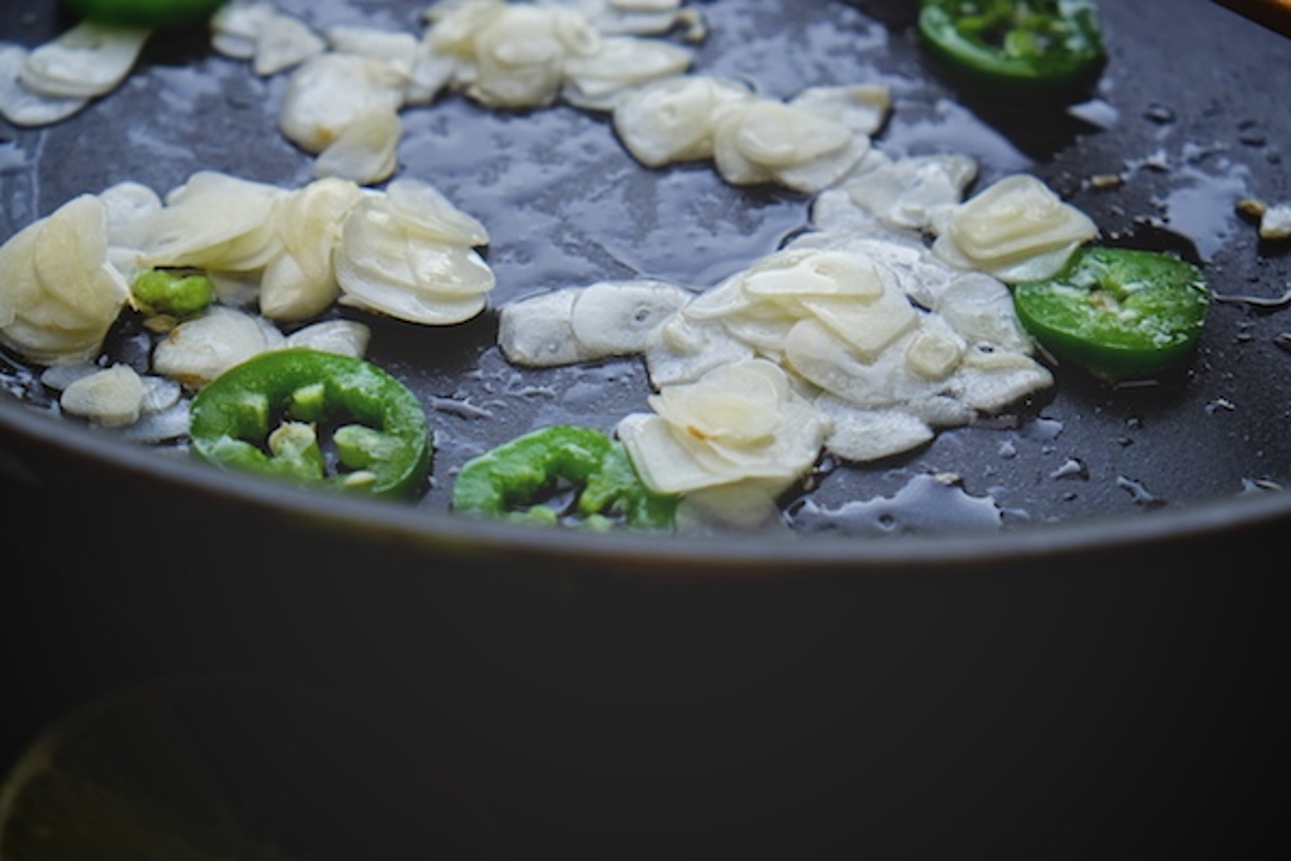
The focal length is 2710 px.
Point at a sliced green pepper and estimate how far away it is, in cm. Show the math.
Location: (302, 418)
Edges: (192, 403), (429, 442)
Span in pixels = √((429 - 192)² + (442 - 403)²) = 240 px
Physical span ≈ 2.6 cm
Distance from the camera = focal length · physical span / span in pixels = 2710 · 2.6 / 240 = 29.4 cm
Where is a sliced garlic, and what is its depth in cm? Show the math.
Location: (726, 433)
Edges: (625, 444), (827, 420)
Span in pixels = √((827 - 625)² + (444 - 420)²) = 203 px
Physical span ≈ 2.2 cm
Distance from the camera = focal length · physical span / span in pixels = 2710 · 2.2 / 203 = 29.4 cm
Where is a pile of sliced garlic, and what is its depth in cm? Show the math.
Location: (823, 332)
Edges: (517, 362), (1094, 233)
Span in pixels = √((1094 - 517)² + (362 - 233)²) = 591 px
Physical span ≈ 6.8 cm
Distance from the camera = focal length · physical span / span in pixels = 2710 · 6.8 / 591 = 31.2 cm
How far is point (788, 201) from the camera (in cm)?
33.5
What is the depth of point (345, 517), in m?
0.237
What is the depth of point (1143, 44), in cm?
36.5
